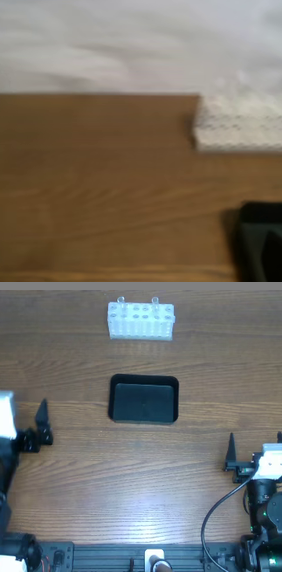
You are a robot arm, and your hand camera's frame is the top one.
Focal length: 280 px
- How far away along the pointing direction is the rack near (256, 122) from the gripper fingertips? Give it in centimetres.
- 35.8 cm
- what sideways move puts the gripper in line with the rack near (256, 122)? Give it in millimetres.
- Right: 191 mm
